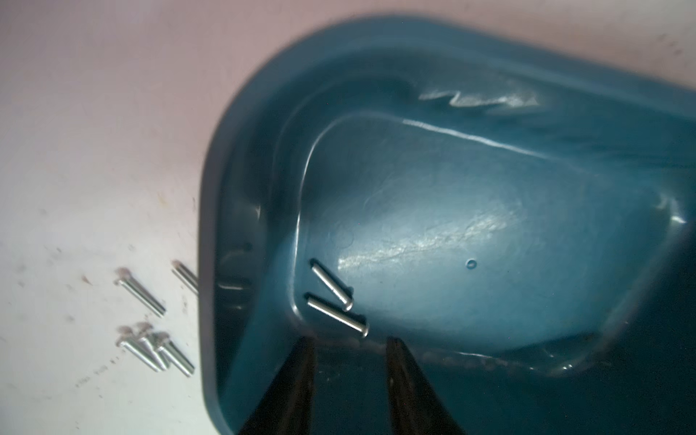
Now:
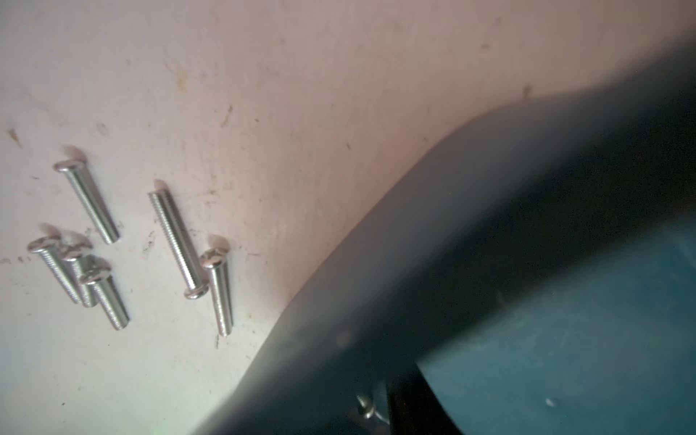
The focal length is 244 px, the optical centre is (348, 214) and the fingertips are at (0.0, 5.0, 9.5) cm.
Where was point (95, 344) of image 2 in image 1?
[179, 400]
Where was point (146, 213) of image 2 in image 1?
[175, 285]
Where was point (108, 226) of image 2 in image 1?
[156, 306]
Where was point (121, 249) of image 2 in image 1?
[170, 318]
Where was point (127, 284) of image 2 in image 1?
[182, 341]
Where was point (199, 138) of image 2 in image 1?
[185, 224]
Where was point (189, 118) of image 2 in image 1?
[175, 216]
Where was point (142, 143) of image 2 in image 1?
[156, 244]
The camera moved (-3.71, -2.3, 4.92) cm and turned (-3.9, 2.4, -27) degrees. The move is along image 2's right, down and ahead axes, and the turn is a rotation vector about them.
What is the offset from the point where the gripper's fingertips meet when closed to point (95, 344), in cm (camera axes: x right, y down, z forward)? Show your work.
Match in image 1: (179, 400)
Lens distortion: small, but non-square pixels can throw off triangulation
Estimated depth ≈ 13.9 cm
Right of the camera ≈ -14.5 cm
Down from the camera ≈ 7.0 cm
Offset = (right, down, depth) - fingertips = (-14.5, 7.0, 13.9) - (0.0, 5.0, 9.5) = (-14.5, 2.0, 4.4) cm
Between the fingers? no
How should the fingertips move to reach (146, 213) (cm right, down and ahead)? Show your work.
Match in image 1: (175, 285)
Lens distortion: small, but non-square pixels can throw off triangulation
Estimated depth ≈ 9.8 cm
Right of the camera = (x - centre x) · depth / focal length = (146 - 348) · 9.8 / 244 = -8.1 cm
Down from the camera = (y - centre y) · depth / focal length = (213 - 214) · 9.8 / 244 = 0.0 cm
Offset = (right, down, depth) - fingertips = (-8.1, 0.0, 9.8) - (0.0, 5.0, 9.5) = (-8.1, -5.0, 0.3) cm
Between the fingers? no
